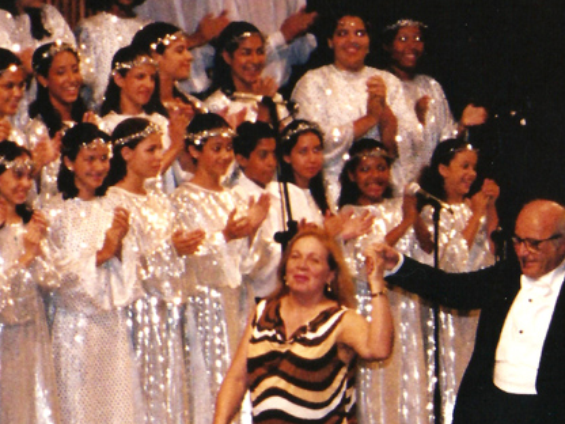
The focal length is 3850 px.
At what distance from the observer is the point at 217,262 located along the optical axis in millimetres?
15395

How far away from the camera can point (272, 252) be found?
620 inches

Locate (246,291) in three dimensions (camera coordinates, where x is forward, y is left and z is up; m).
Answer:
(15.98, 0.15, -0.33)

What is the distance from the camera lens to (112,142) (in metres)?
15.1

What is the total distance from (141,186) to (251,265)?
0.72 m

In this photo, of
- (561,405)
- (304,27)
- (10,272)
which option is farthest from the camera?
(304,27)

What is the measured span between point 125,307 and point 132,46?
5.09 feet

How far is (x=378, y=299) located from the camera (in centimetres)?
1224

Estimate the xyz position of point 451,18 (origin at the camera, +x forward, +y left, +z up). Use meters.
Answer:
(19.80, -0.87, 0.99)

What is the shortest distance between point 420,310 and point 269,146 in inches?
67.7

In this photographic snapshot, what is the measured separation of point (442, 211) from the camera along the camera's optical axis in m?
17.6

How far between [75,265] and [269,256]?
1493 millimetres

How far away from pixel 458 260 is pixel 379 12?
3.25 m

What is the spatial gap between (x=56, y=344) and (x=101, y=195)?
69 cm

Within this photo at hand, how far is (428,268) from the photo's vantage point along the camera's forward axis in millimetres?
13216

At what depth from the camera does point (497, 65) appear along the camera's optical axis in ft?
63.6

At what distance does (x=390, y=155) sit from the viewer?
1704 centimetres

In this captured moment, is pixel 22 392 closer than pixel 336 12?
Yes

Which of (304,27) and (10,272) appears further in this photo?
(304,27)

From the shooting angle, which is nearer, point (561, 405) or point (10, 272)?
point (561, 405)

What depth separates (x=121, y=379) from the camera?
1474cm

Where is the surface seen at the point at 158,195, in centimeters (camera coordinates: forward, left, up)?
(1529, 49, 7)

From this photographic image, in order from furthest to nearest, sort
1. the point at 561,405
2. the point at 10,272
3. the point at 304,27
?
the point at 304,27 > the point at 10,272 > the point at 561,405
